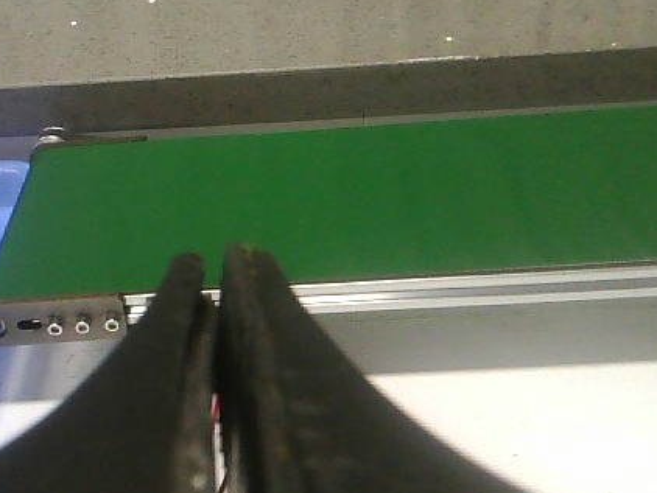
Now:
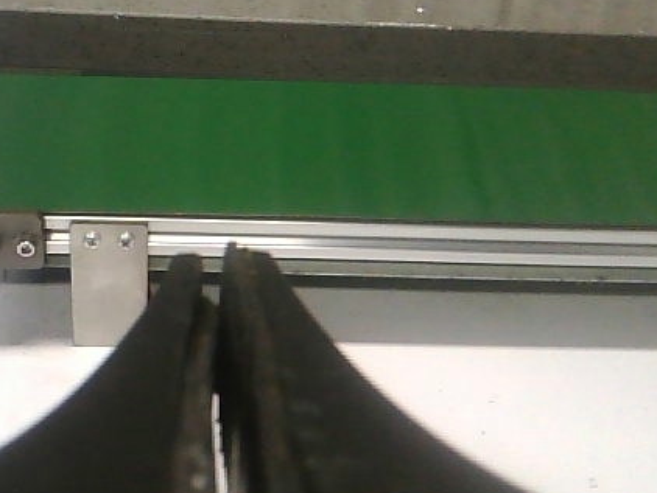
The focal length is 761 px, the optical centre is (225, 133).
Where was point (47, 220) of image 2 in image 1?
[127, 298]
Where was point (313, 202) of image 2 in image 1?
[352, 263]
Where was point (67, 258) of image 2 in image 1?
hidden
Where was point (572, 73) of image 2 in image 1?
[600, 87]
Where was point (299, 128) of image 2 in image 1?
[339, 181]
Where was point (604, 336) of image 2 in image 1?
[631, 352]
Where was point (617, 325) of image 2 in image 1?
[643, 340]
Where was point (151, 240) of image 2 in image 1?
hidden
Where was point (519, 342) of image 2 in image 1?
[551, 364]
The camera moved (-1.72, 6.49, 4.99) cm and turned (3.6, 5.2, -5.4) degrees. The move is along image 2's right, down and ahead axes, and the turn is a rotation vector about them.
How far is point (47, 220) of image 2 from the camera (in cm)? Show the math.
Match in image 1: (127, 298)
Lens distortion: small
With the camera's turn undone = (127, 298) rotated by (-3.6, -5.2, 5.4) degrees = (36, 338)
Shift in y = 338 − 220 = 118 px
Pixels from centre = 338 − 133 = 205 px
Depth = (focal length × move down − pixels from centre × move ahead) ÷ shift = (761 × 6.49 − 205 × 4.99) ÷ 118 = (4938.89 − 1022.95) ÷ 118 = 3915.94 ÷ 118 = 33.2 cm
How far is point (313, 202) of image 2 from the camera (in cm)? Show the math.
Match in image 1: (352, 263)
Lens distortion: small
With the camera's turn undone = (352, 263) rotated by (-3.6, -5.2, 5.4) degrees = (268, 319)
Shift in y = 319 − 202 = 117 px
Pixels from centre = 319 − 133 = 186 px
Depth = (focal length × move down − pixels from centre × move ahead) ÷ shift = (761 × 6.49 − 186 × 4.99) ÷ 117 = (4938.89 − 928.14) ÷ 117 = 4010.75 ÷ 117 = 34.3 cm
